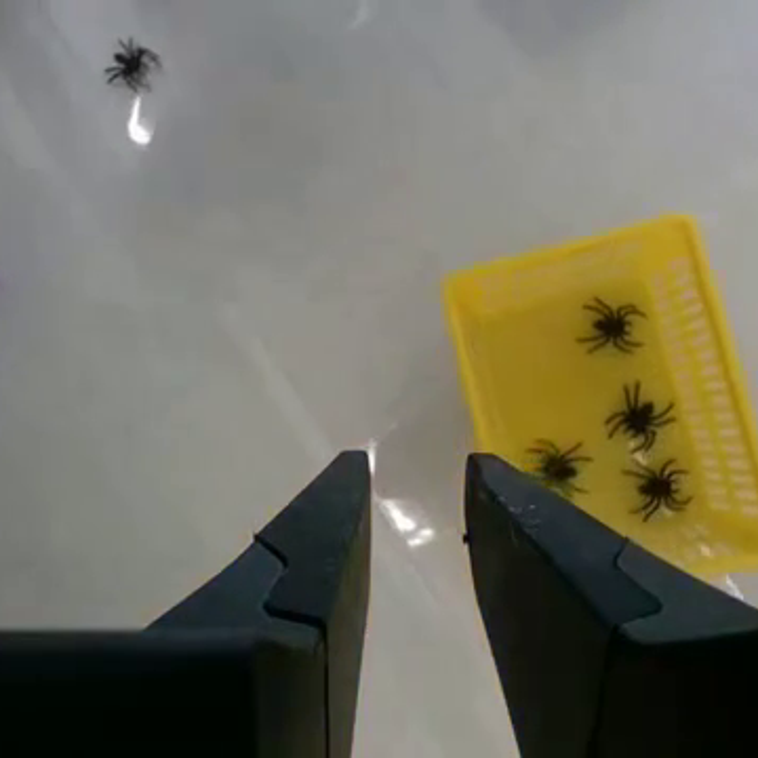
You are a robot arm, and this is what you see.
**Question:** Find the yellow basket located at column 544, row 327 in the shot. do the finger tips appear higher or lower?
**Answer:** The finger tips are lower in the shot.

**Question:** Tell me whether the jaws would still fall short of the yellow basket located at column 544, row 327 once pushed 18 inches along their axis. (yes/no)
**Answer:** No

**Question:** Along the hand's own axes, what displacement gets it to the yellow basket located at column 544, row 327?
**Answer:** Move the gripper 3.1 inches to the right, 1.7 inches down and 9.4 inches forward.

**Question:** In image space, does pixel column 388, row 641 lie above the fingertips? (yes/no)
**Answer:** No.

